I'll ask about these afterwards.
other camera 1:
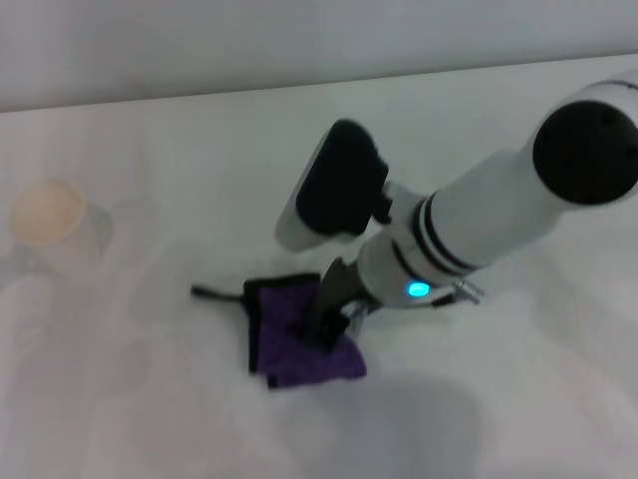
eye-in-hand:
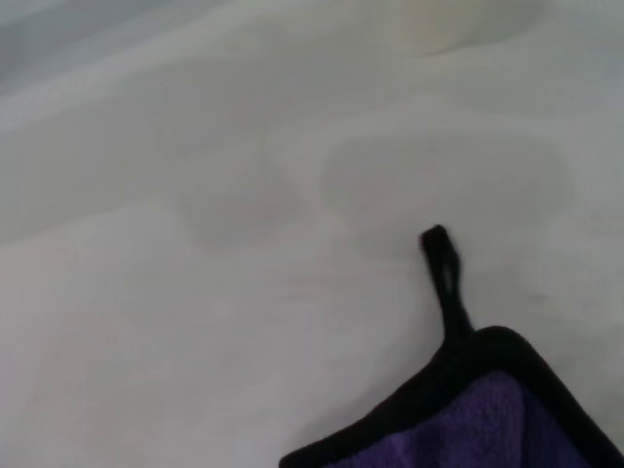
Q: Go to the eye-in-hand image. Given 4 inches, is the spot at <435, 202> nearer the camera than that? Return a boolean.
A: False
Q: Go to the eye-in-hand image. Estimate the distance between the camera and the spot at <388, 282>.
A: 9 inches.
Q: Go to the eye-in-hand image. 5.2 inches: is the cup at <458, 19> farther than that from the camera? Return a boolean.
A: True
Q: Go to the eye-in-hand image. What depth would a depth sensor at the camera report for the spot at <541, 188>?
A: 10 inches.
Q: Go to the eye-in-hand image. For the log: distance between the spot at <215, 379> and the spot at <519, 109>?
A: 7 inches.
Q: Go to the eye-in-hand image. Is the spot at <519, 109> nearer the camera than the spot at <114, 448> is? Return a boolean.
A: False
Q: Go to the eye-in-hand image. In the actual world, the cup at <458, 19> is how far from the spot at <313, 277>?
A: 6 inches.
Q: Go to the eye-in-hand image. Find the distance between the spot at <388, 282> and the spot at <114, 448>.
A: 5 inches.
